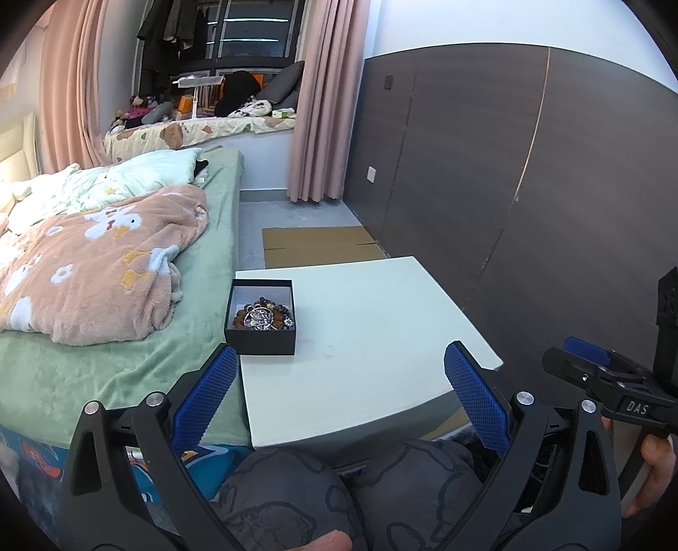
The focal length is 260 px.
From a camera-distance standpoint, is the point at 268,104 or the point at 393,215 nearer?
the point at 393,215

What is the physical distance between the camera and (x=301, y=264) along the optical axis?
4.407ft

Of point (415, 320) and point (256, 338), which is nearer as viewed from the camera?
point (256, 338)

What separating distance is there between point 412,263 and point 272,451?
0.533 meters

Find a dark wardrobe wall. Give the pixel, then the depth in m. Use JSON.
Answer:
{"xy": [529, 191], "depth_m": 0.615}

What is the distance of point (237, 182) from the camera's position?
1.097 metres

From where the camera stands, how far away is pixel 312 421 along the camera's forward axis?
301mm

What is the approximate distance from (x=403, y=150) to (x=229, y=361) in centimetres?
137.7

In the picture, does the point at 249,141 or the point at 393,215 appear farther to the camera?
the point at 249,141

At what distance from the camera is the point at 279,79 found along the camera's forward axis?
167.6cm

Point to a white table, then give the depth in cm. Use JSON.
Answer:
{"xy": [373, 331], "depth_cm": 45.5}

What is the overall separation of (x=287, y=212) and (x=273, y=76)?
1.602 metres

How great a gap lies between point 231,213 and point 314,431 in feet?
2.328

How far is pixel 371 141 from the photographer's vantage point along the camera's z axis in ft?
5.066

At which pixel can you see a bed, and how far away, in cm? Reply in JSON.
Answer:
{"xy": [127, 339], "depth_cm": 32.3}

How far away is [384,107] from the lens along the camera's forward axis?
1338 mm

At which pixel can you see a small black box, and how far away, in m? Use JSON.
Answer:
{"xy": [259, 339], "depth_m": 0.354}

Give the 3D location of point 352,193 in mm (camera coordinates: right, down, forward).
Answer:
(98, -588, 1897)

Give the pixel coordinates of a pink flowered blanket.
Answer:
[93,271]

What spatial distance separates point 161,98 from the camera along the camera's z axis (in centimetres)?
167.0

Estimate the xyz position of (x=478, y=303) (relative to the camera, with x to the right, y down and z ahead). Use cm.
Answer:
(52.1, 12.0, 87.5)

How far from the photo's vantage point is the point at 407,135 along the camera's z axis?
118.3 centimetres
